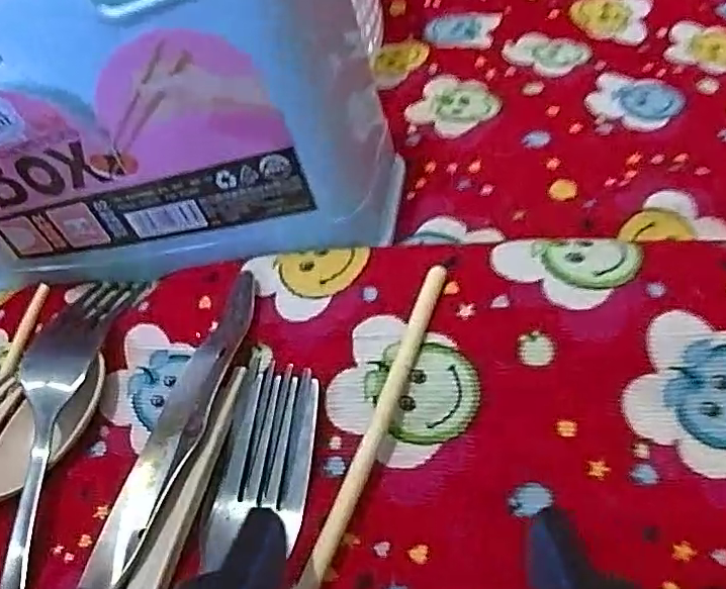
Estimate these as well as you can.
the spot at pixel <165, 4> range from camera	130 mm
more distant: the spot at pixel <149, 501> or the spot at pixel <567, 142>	the spot at pixel <567, 142>
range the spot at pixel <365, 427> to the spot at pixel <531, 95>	159 mm
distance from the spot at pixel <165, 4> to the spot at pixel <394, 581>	141 mm
